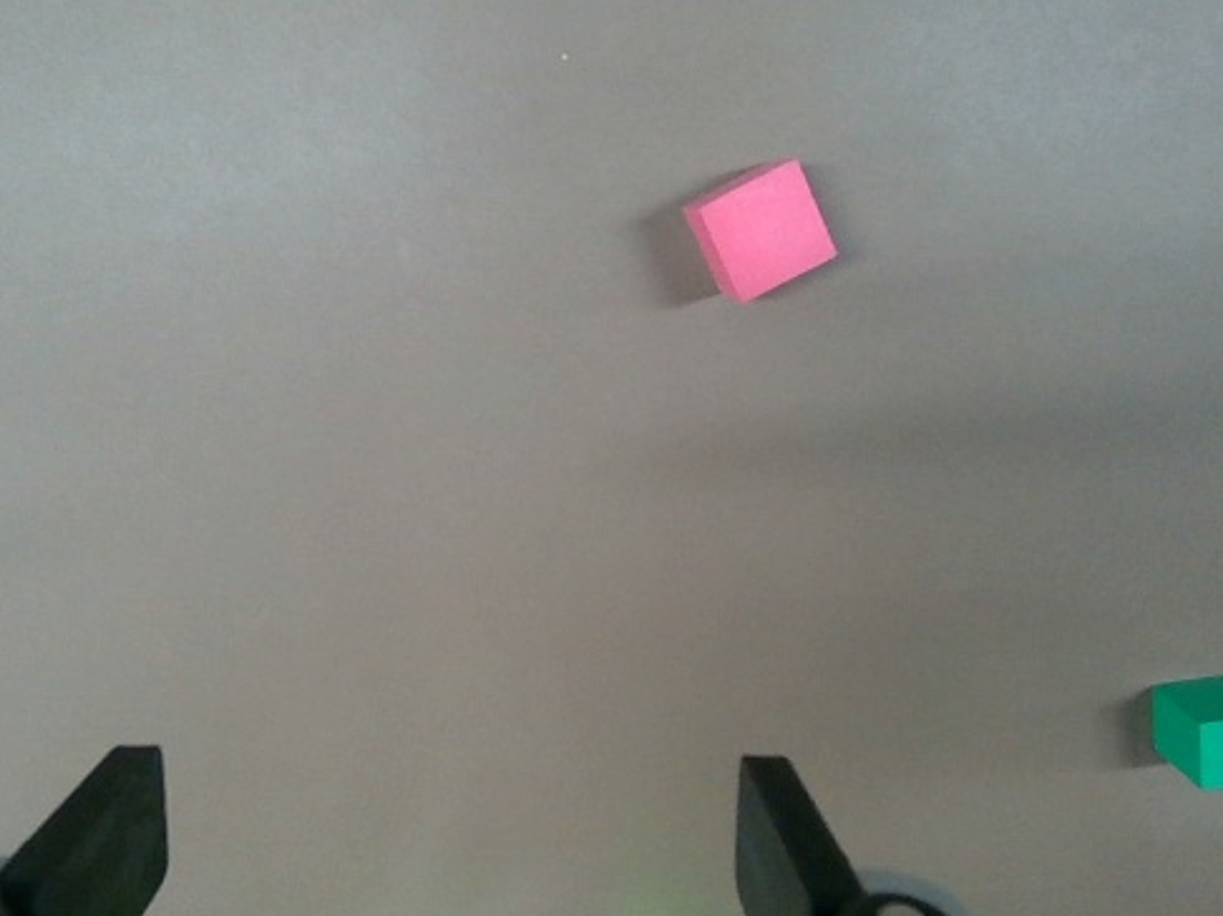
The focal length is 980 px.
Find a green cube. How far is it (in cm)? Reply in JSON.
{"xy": [1214, 726], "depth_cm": 61.7}
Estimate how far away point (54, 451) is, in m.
0.640
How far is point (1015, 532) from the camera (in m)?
0.636
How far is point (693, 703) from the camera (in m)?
0.671
